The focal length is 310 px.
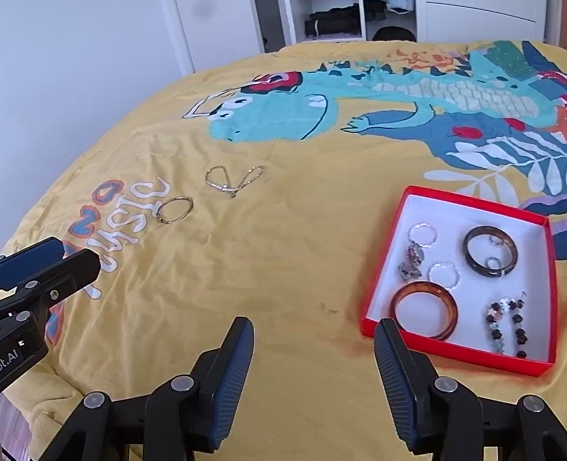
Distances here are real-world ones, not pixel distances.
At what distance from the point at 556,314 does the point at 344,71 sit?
2.775 feet

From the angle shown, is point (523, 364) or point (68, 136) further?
point (68, 136)

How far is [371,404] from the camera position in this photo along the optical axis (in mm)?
234

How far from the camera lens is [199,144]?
0.659 m

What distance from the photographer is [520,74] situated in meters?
0.662

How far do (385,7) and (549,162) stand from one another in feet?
4.543

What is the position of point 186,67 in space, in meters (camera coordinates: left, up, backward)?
(0.846, 1.380, -2.267)

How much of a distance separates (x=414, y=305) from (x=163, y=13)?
106.53 inches

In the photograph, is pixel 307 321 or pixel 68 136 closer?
pixel 307 321

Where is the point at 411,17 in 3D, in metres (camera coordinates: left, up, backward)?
(-0.657, 1.180, -1.275)

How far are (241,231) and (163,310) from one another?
15.4 centimetres

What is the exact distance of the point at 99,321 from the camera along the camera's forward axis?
35.7 centimetres

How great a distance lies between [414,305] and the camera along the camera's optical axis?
30.0 centimetres

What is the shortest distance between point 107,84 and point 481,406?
223.9 centimetres

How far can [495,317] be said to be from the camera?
26.1 cm

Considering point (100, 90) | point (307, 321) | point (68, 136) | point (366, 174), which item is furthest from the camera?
point (100, 90)

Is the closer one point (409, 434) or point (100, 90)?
point (409, 434)

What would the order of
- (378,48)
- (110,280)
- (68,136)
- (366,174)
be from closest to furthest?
(110,280), (366,174), (378,48), (68,136)

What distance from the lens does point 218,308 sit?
345mm

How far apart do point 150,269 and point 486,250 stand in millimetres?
453

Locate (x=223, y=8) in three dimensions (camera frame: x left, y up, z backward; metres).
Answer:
(0.442, 1.498, -1.657)

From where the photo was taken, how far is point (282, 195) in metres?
0.471

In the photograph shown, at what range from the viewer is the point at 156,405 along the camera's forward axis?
0.206 ft
